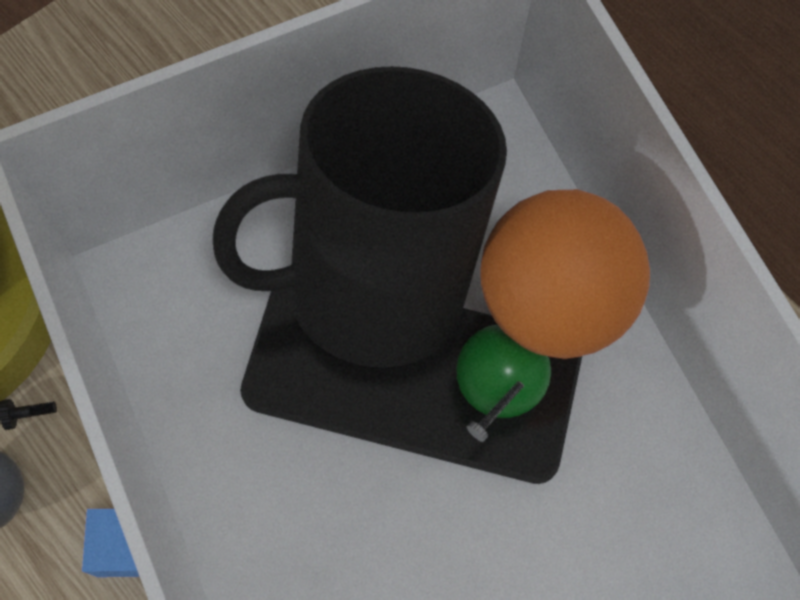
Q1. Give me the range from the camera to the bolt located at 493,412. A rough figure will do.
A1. Approx. 457 mm

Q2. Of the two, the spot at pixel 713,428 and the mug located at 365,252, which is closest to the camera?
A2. The mug located at 365,252

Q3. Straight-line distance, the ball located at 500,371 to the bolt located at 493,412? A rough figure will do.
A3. Approx. 19 mm

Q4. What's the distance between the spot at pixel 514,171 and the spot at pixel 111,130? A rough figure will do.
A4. Approx. 210 mm

